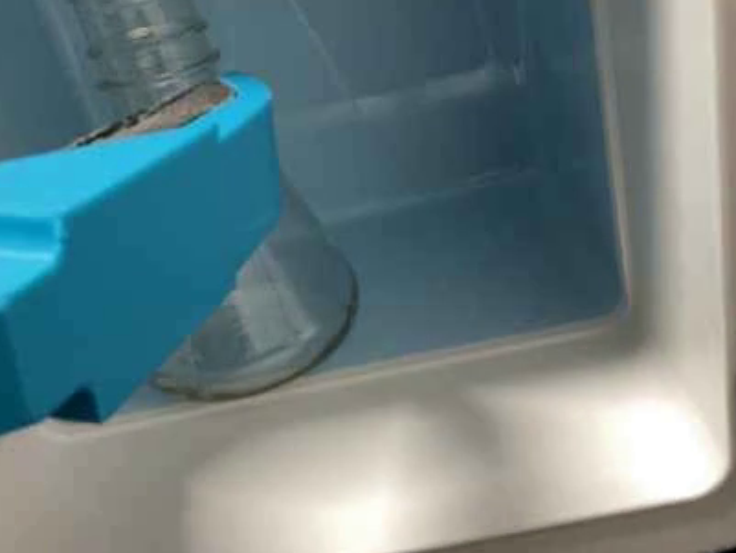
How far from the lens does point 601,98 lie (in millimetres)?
244

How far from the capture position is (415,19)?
1.142ft

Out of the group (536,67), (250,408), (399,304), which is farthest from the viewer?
(536,67)

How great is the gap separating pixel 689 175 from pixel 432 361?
11.7 cm

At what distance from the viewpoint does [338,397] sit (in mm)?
270

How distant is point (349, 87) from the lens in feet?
1.19

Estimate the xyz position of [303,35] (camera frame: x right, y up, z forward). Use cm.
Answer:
(-2.8, 10.6, 35.1)

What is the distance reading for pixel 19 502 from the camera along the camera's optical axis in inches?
9.93

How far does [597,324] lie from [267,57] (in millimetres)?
188

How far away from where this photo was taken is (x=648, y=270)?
0.779ft

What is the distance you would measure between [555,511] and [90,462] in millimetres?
152

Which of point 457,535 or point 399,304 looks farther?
point 399,304

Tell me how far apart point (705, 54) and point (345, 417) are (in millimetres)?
156

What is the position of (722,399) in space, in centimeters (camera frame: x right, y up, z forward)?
(8.6, -3.0, 19.2)

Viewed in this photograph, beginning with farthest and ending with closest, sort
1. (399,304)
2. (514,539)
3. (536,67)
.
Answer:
(536,67) → (399,304) → (514,539)

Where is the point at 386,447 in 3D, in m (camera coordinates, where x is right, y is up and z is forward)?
(0.006, -0.052, 0.244)

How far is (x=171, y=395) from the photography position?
292 millimetres

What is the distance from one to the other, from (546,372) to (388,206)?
15.2 centimetres

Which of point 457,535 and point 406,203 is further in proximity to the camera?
point 406,203

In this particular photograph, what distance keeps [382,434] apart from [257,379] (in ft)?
0.19

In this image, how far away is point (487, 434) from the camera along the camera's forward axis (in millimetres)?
239

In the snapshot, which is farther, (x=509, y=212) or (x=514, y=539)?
(x=509, y=212)

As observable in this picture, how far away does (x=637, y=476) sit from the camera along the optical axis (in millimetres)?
211
